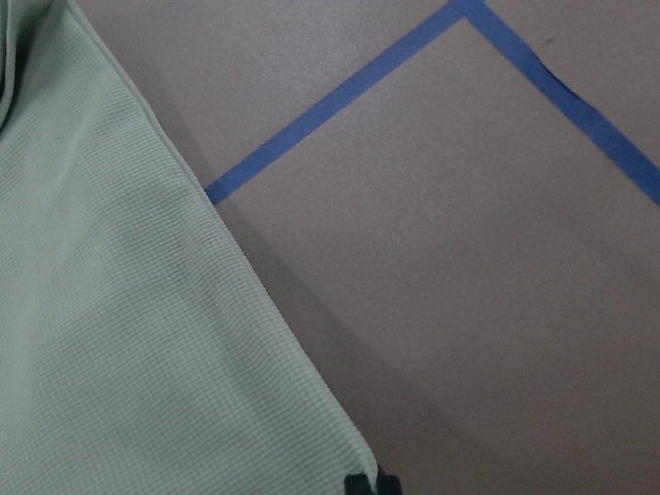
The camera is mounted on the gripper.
Input: Distance from camera: which is greater, the surface at (301, 465) or the surface at (9, 119)?
Output: the surface at (9, 119)
Input: Do you think the surface at (370, 354) or the surface at (112, 139) is closer to the camera?
Output: the surface at (370, 354)
Input: Guess how far the surface at (396, 360) is from the lens. (Unit: inches)
Output: 7.0 inches
Input: From the viewpoint of this shot, is the surface at (308, 187) under 5 inches away?
Output: no
Input: I'd like the distance from the camera to the surface at (369, 374). (Unit: inches)
Output: 7.1 inches
